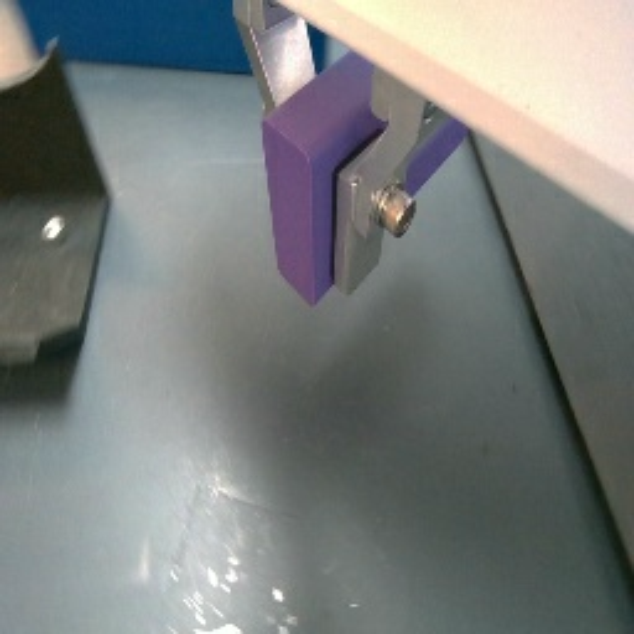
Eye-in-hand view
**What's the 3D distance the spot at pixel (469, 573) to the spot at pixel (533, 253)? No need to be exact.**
6 in

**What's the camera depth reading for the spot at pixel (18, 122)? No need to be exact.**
8 in

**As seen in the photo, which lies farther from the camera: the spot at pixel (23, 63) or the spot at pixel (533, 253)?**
The spot at pixel (23, 63)

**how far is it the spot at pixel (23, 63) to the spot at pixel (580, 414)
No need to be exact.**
16 in

